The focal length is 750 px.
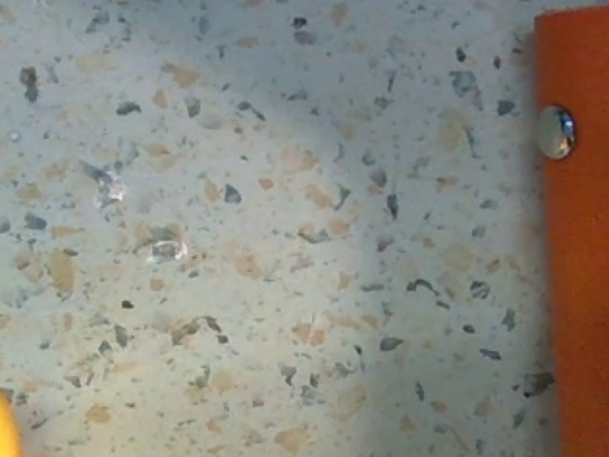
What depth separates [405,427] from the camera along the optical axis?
0.340 feet

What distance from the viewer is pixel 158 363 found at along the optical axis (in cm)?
10.4

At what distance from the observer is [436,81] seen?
9.4 cm

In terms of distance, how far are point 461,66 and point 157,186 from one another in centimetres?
4.2

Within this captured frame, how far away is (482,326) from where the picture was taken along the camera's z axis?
10.0 centimetres

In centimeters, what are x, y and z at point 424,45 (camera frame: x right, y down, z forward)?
(1.5, -2.3, 9.3)

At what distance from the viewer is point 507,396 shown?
0.102 m

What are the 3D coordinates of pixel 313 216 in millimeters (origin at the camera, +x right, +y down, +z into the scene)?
(1, -2, 99)

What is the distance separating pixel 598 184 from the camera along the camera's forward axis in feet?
0.275

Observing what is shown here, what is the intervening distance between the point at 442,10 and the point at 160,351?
0.190ft

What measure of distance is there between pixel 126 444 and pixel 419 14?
0.069 m

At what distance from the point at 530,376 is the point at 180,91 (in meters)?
0.060

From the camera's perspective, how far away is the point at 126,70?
0.097 meters

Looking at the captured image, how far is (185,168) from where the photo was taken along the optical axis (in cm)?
9.9

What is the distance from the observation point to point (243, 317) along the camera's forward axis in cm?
10.2

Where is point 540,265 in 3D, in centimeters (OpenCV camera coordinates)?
(3.1, 0.5, 9.8)

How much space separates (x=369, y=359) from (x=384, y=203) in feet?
0.070
